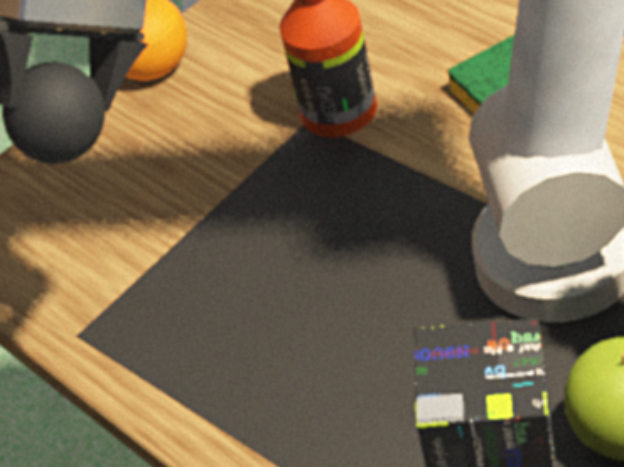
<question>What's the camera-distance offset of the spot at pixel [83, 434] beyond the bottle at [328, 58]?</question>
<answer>84.0 cm</answer>
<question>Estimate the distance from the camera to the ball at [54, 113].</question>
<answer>102.1 cm</answer>
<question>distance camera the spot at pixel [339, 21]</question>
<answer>129.9 cm</answer>
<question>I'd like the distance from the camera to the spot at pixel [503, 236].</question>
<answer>113.2 cm</answer>
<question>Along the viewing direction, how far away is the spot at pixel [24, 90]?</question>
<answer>102.7 cm</answer>
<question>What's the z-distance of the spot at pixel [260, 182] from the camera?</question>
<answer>135.0 cm</answer>
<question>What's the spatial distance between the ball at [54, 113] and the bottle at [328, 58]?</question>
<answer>34.2 cm</answer>
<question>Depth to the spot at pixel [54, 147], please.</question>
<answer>103.1 cm</answer>
